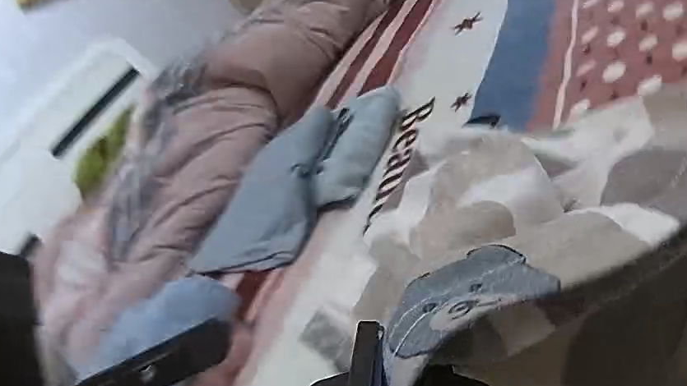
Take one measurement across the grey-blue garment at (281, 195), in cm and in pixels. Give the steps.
Actual size ≈ 22.0 cm
Opposite edges: (236, 270), (332, 114)
Size in pixels = √((332 − 236)² + (270 − 114)²) = 183 px
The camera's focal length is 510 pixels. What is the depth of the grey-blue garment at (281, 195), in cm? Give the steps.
Distance from the camera = focal length × actual size ÷ size in pixels = 510 × 22.0 ÷ 183 = 61.3 cm
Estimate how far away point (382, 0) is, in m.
1.141
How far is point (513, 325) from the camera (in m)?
0.108
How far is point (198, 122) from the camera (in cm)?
100.2
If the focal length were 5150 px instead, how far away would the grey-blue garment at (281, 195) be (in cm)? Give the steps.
Distance from the camera = focal length × actual size ÷ size in pixels = 5150 × 22.0 ÷ 183 = 619.1 cm
